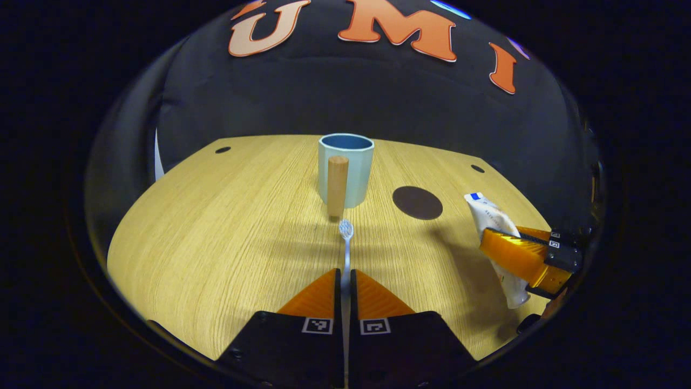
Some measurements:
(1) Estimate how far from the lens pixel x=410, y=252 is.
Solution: It's about 18.6 centimeters away.
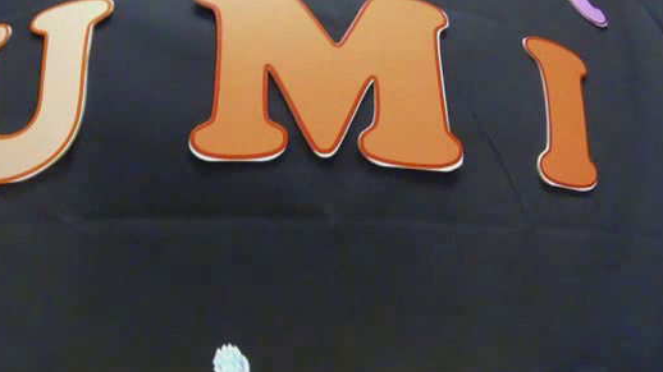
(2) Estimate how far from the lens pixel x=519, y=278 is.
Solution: It's about 63.0 centimeters away.
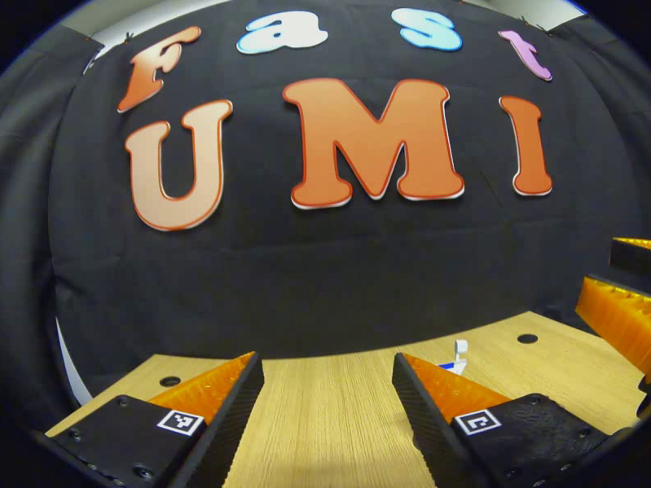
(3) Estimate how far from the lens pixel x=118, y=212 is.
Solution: It's about 37.8 centimeters away.
